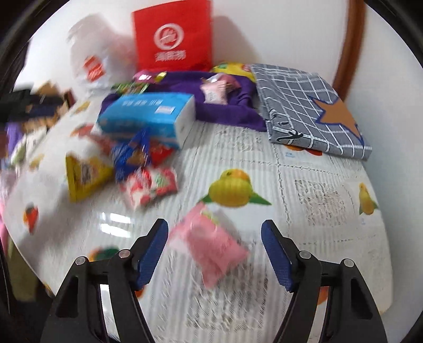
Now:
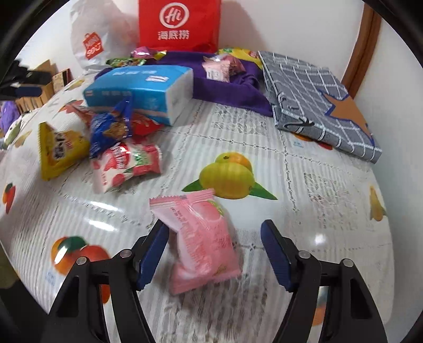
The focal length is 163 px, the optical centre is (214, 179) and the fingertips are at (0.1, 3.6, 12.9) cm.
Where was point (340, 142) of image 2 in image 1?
[328, 147]
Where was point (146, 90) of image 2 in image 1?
[157, 122]
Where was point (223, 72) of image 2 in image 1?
[220, 92]
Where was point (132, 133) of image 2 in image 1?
[151, 160]
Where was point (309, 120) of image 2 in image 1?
[298, 133]
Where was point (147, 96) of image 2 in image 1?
[158, 127]
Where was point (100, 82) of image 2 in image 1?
[112, 112]
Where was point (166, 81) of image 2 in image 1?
[172, 112]
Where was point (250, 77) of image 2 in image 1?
[244, 96]
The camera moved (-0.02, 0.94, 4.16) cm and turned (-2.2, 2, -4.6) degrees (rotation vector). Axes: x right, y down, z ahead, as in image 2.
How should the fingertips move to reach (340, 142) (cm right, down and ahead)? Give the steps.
Same point in image 1: (328, 147)
Lens distortion: too large to triangulate
Depth ~ 19.8 cm
Right of the camera ~ 20.0 cm
Down from the camera ~ -5.9 cm
Offset = (right, down, depth) - fingertips = (20.0, -5.9, 19.8) - (0.1, 3.6, 12.9) = (19.9, -9.5, 6.9) cm
Between the fingers? no
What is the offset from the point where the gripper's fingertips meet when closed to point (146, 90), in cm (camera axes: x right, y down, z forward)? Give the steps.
Same point in image 1: (157, 122)
Lens distortion: too large to triangulate
Depth ~ 15.1 cm
Right of the camera ~ -7.7 cm
Down from the camera ~ -10.0 cm
Offset = (right, down, depth) - fingertips = (-7.7, -10.0, 15.1) - (0.1, 3.6, 12.9) = (-7.8, -13.6, 2.2) cm
Between the fingers? no
